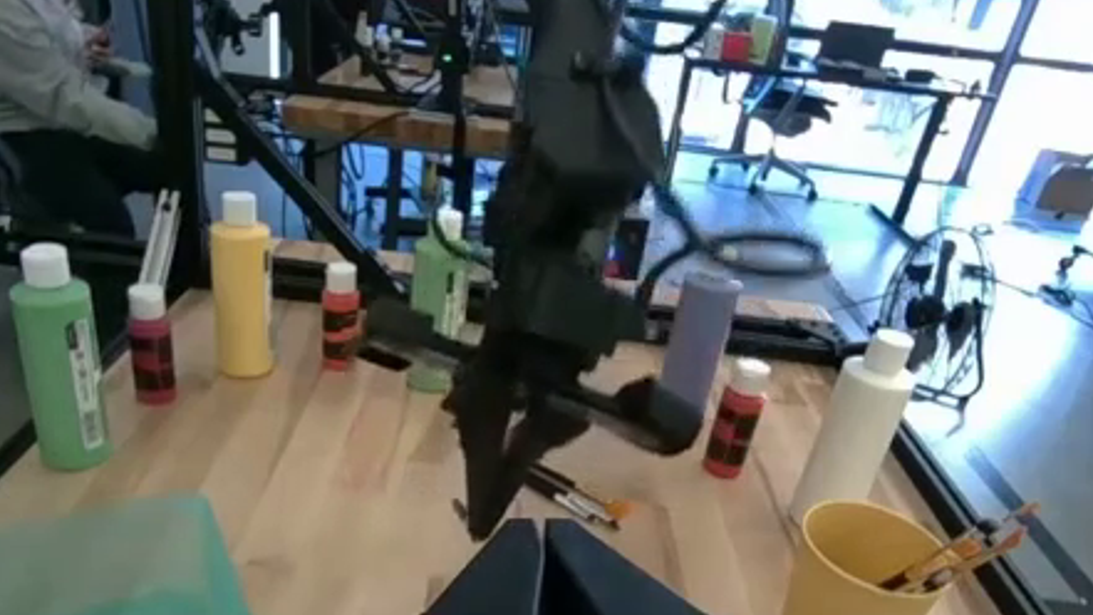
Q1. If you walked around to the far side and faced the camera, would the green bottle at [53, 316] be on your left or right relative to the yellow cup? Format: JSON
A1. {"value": "right"}

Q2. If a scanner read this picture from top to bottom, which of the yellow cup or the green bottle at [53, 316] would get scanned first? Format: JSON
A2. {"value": "the green bottle"}

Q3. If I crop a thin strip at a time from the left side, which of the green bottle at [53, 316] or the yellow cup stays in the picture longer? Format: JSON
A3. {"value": "the yellow cup"}

